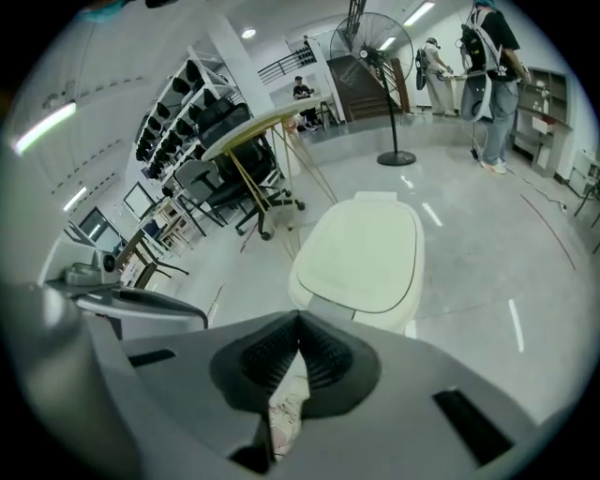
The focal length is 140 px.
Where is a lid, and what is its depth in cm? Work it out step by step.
Pixel: (361, 253)
Edge pixels: (300, 252), (415, 258)
Size in pixels = √((415 - 300)² + (258 - 252)²) = 115 px
Real size ≈ 19.7 cm
Depth = focal length × real size / size in pixels = 140 × 19.7 / 115 = 24.0 cm
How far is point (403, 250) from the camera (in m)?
0.20
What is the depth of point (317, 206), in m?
1.12
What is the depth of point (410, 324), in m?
0.40
